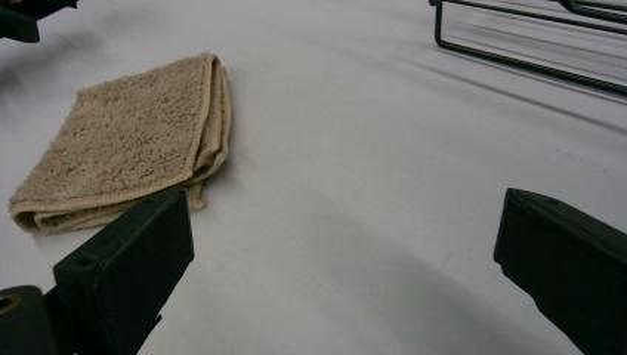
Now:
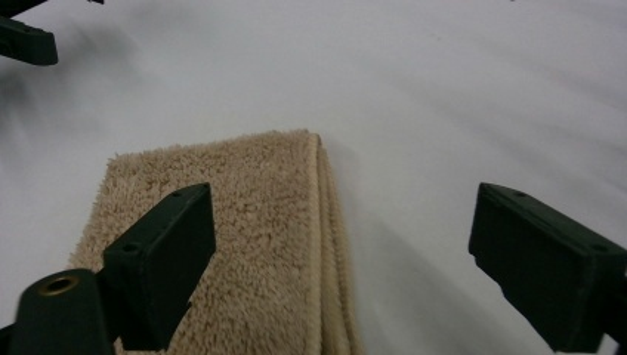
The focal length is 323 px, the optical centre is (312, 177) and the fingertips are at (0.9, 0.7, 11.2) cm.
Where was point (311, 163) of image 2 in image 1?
[207, 67]
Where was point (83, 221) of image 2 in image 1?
[54, 134]
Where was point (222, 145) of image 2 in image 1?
[154, 70]
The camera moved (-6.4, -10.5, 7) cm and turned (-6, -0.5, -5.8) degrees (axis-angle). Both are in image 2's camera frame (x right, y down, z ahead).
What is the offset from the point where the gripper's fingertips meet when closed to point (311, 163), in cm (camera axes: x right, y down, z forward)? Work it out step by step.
Same point in image 1: (207, 67)
Lens distortion: small
Corrected for the turn = (207, 67) rotated by (6, 0.5, 5.8) degrees = (219, 18)
Shift in y = 18 - 163 = -145 px
Pixels from centre = 18 - 177 = -159 px
Depth = (focal length · move down - pixels from centre · move ahead) / shift = (323 · (-10.5) - (-159) · 7) / (-145) = (-3391.5 - (-1113)) / (-145) = -2278.5 / (-145) = 15.7 cm
Right of the camera = (x - centre x) · depth / focal length = (311 - 312) · 15.7 / 323 = 0.0 cm
Down from the camera = (y - centre y) · depth / focal length = (163 - 177) · 15.7 / 323 = -0.7 cm
Offset = (right, down, depth) - fingertips = (0.0, -0.7, 15.7) - (0.9, 0.7, 11.2) = (-0.9, -1.4, 4.5) cm
Between the fingers? no
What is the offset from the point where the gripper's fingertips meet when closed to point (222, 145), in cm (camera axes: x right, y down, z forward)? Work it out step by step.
Same point in image 1: (154, 70)
Lens distortion: small
Corrected for the turn = (154, 70) rotated by (6, 0.5, 5.8) degrees = (164, 15)
Shift in y = 15 - 145 = -130 px
Pixels from centre = 15 - 177 = -162 px
Depth = (focal length · move down - pixels from centre · move ahead) / shift = (323 · (-10.5) - (-162) · 7) / (-130) = (-3391.5 - (-1134)) / (-130) = -2257.5 / (-130) = 17.4 cm
Right of the camera = (x - centre x) · depth / focal length = (222 - 312) · 17.4 / 323 = -4.8 cm
Down from the camera = (y - centre y) · depth / focal length = (145 - 177) · 17.4 / 323 = -1.7 cm
Offset = (right, down, depth) - fingertips = (-4.8, -1.7, 17.4) - (0.9, 0.7, 11.2) = (-5.7, -2.4, 6.2) cm
Between the fingers? no
